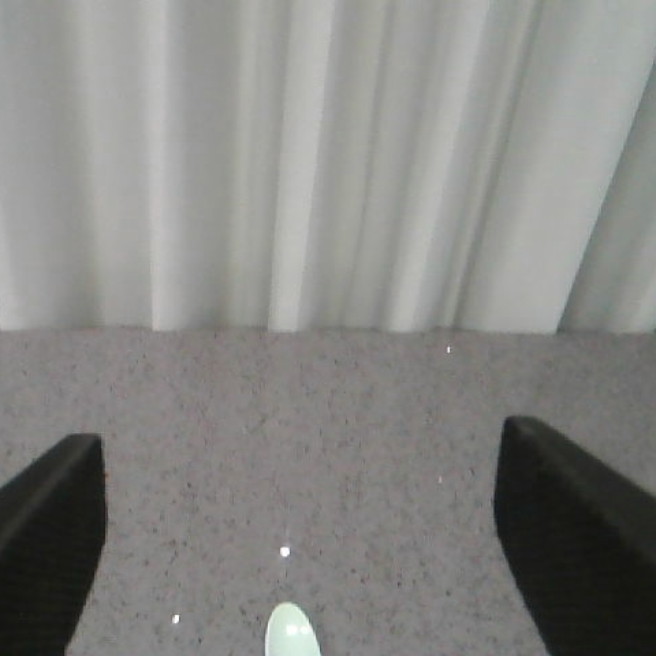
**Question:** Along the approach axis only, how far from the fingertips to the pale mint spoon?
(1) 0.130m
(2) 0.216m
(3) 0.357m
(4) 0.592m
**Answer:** (2)

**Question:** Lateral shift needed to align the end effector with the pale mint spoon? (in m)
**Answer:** left: 0.001m

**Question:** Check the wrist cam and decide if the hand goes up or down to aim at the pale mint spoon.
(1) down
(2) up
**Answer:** (1)

